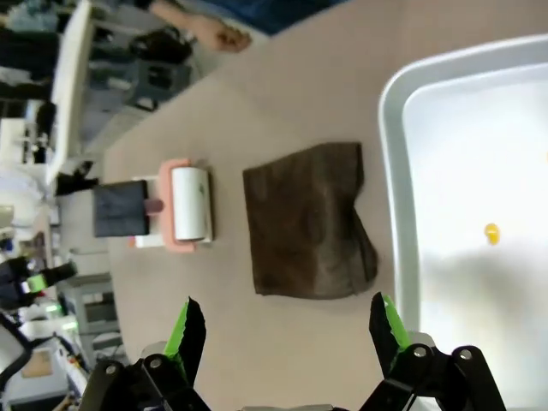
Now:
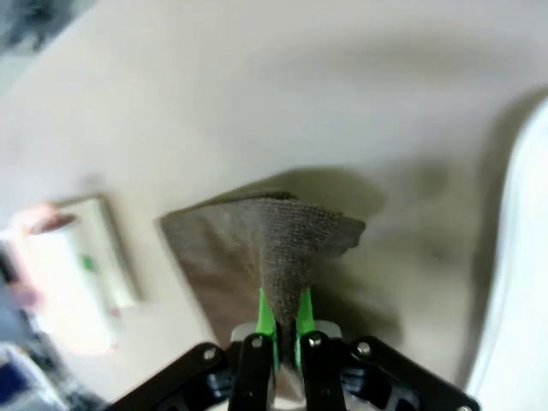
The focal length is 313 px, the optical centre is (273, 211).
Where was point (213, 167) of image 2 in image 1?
[270, 141]
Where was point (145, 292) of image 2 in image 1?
[221, 230]
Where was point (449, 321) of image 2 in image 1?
[387, 212]
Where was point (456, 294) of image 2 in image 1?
[387, 191]
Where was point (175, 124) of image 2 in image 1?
[255, 122]
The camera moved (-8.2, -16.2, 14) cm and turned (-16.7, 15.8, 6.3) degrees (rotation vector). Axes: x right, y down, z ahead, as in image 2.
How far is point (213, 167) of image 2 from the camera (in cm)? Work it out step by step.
Same point in image 1: (270, 141)
Lens distortion: small
Without the rotation = (270, 141) rotated by (16.7, -15.8, -6.3) degrees = (160, 35)
Shift in y = 35 - 167 = -132 px
Pixels from centre = 35 - 211 = -176 px
Depth = (focal length · move down - pixels from centre · move ahead) / shift = (313 · (-16.2) - (-176) · 14) / (-132) = (-5070.6 - (-2464)) / (-132) = -2606.6 / (-132) = 19.7 cm
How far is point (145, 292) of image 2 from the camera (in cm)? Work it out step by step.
Same point in image 1: (221, 230)
Lens distortion: too large to triangulate
Estimated depth ≈ 27.3 cm
